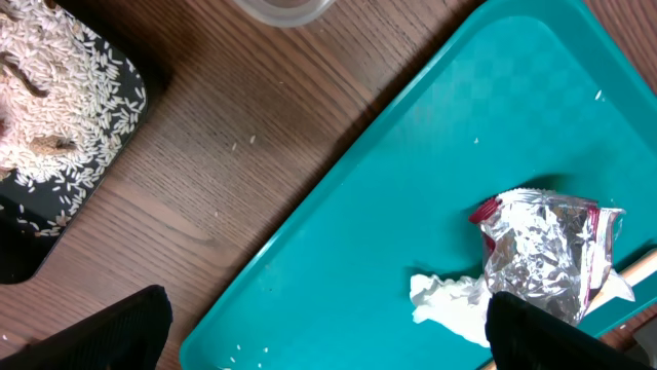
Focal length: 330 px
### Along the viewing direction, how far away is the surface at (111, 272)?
27.1 centimeters

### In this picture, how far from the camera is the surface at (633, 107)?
22.1 centimeters

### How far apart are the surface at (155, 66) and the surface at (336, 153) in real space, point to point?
12.7 centimeters

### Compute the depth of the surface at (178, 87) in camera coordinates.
21.2 centimeters

